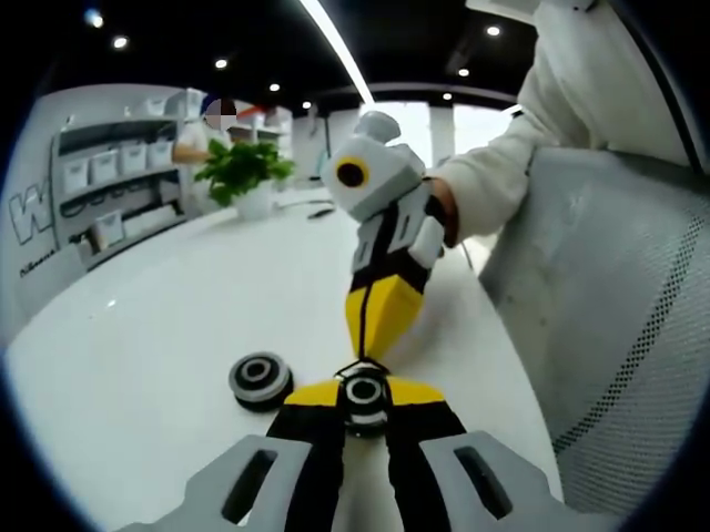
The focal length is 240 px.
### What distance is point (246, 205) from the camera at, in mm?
Close to 717 mm.

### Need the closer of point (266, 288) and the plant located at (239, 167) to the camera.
Point (266, 288) is closest.

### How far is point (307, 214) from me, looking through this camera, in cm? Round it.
That's 71 cm.

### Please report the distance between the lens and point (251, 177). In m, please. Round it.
Approximately 0.65 m.

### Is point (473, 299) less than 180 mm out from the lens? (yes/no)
no

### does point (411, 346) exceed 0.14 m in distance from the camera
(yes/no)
yes

